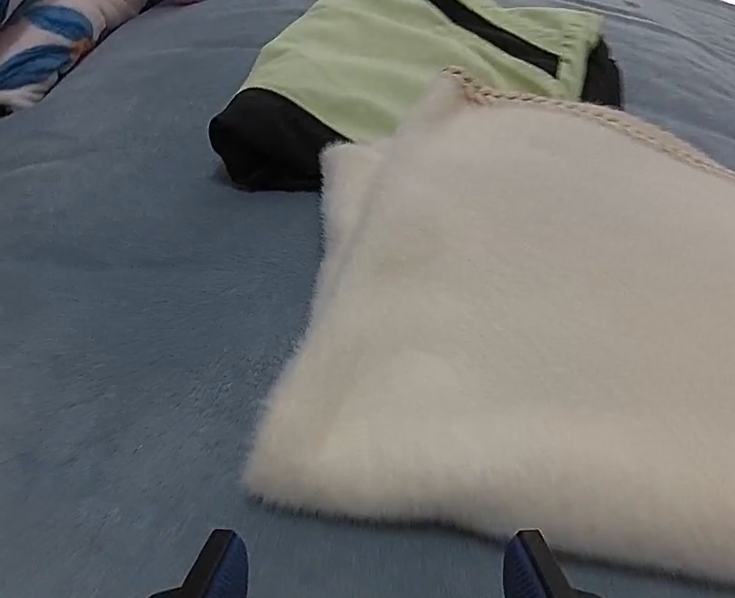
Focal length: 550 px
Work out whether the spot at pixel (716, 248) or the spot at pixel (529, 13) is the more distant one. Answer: The spot at pixel (529, 13)
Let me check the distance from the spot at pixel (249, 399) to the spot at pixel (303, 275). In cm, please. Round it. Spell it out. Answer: Eight centimetres
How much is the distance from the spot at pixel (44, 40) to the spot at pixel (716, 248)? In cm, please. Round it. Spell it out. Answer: Sixty-nine centimetres
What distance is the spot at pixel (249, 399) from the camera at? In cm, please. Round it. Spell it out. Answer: Twenty-three centimetres
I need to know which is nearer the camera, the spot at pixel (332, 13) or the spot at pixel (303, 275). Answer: The spot at pixel (303, 275)
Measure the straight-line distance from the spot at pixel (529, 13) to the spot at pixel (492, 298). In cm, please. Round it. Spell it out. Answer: Thirty-seven centimetres
